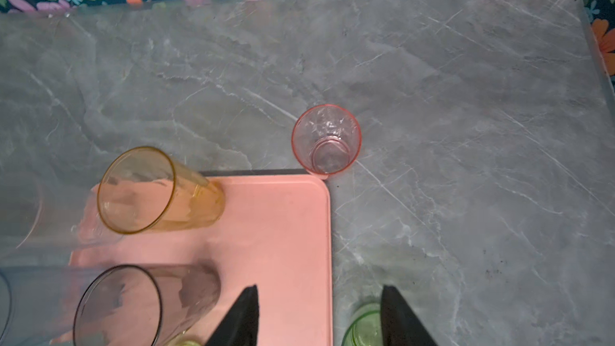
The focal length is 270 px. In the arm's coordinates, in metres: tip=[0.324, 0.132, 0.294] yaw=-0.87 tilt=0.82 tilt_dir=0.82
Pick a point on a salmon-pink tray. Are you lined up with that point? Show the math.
Salmon-pink tray: pixel (266, 246)
Where the gripper would land, going straight down: (340, 266)
Error right in the picture ≈ -0.103 m
Error up in the picture ≈ 0.024 m
Picture right, in the arm's axes = (cos(yaw), sin(yaw)) = (cos(-0.87), sin(-0.87)) = (0.645, -0.764)
Picture up, in the arm's axes = (-sin(yaw), cos(yaw)) = (0.764, 0.645)
Move = error right * picture right + error up * picture up = -0.103 * (0.645, -0.764) + 0.024 * (0.764, 0.645) = (-0.048, 0.094) m
Goal = tip + move = (0.324, 0.132) + (-0.048, 0.094) = (0.276, 0.226) m
Distance to move = sqrt((-0.048)^2 + 0.094^2) = 0.106 m
Lined up (within 0.02 m)? 0.106 >= 0.02, so no
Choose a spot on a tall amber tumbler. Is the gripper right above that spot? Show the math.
Tall amber tumbler: pixel (173, 194)
Where the gripper would land, going straight down: (340, 266)
Error right in the picture ≈ -0.156 m
Error up in the picture ≈ 0.065 m
Picture right, in the arm's axes = (cos(yaw), sin(yaw)) = (cos(-0.87), sin(-0.87)) = (0.645, -0.764)
Picture up, in the arm's axes = (-sin(yaw), cos(yaw)) = (0.764, 0.645)
Move = error right * picture right + error up * picture up = -0.156 * (0.645, -0.764) + 0.065 * (0.764, 0.645) = (-0.051, 0.161) m
Goal = tip + move = (0.324, 0.132) + (-0.051, 0.161) = (0.273, 0.293) m
Distance to move = sqrt((-0.051)^2 + 0.161^2) = 0.169 m
Lined up (within 0.02 m)? 0.169 >= 0.02, so no
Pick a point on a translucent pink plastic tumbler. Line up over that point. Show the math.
Translucent pink plastic tumbler: pixel (327, 138)
Where the gripper would land, going straight down: (340, 266)
Error right in the picture ≈ -0.015 m
Error up in the picture ≈ 0.172 m
Picture right, in the arm's axes = (cos(yaw), sin(yaw)) = (cos(-0.87), sin(-0.87)) = (0.645, -0.764)
Picture up, in the arm's axes = (-sin(yaw), cos(yaw)) = (0.764, 0.645)
Move = error right * picture right + error up * picture up = -0.015 * (0.645, -0.764) + 0.172 * (0.764, 0.645) = (0.122, 0.122) m
Goal = tip + move = (0.324, 0.132) + (0.122, 0.122) = (0.446, 0.254) m
Distance to move = sqrt(0.122^2 + 0.122^2) = 0.173 m
Lined up already (within 0.02 m)? 0.173 >= 0.02, so no
